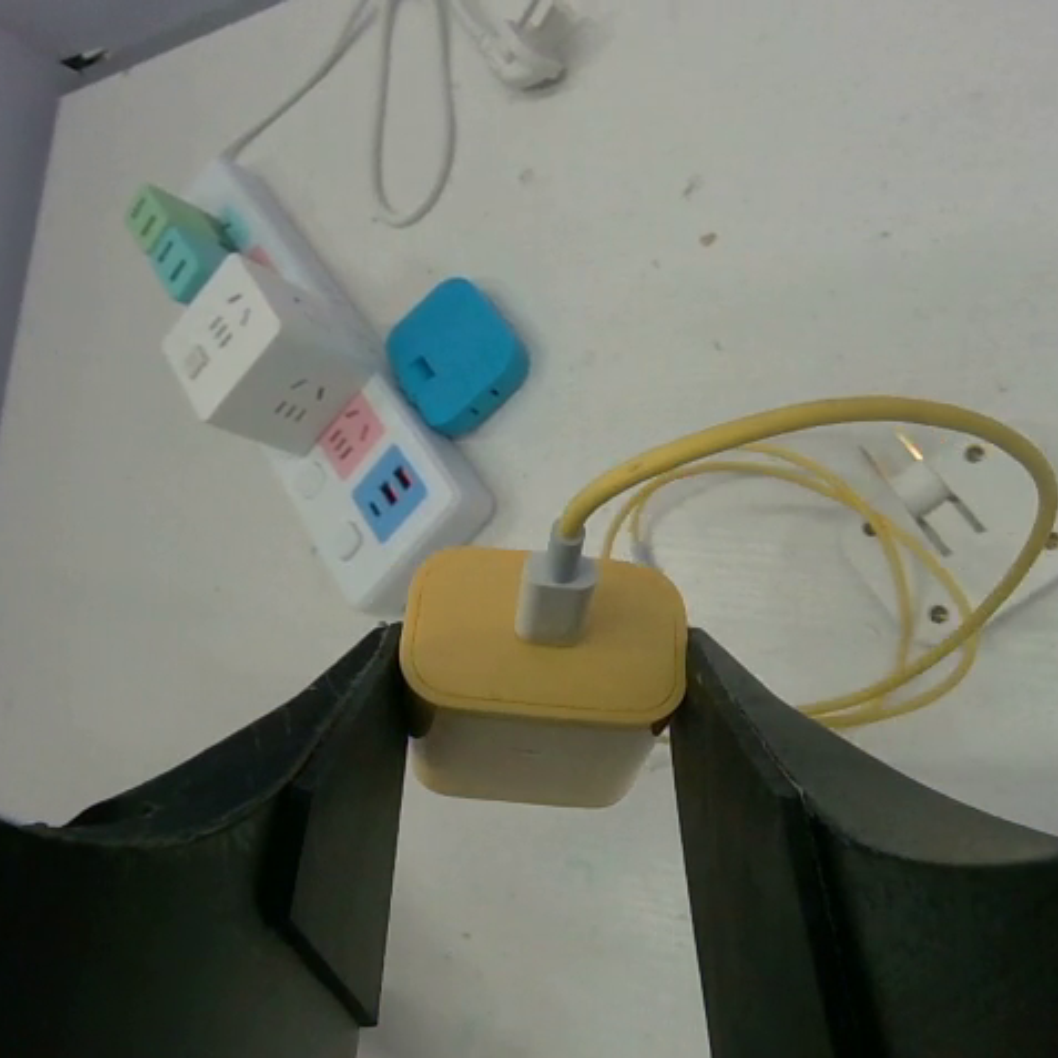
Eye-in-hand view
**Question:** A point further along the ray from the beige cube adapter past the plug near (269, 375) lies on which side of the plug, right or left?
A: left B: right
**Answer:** A: left

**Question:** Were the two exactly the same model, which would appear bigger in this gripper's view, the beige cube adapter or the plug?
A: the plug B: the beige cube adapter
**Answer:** B: the beige cube adapter

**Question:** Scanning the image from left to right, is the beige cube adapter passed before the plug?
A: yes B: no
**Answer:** B: no

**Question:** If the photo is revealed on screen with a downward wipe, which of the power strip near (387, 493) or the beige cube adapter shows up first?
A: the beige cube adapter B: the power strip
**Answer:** B: the power strip

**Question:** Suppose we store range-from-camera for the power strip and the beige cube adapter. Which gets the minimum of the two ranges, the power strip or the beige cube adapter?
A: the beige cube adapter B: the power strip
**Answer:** A: the beige cube adapter

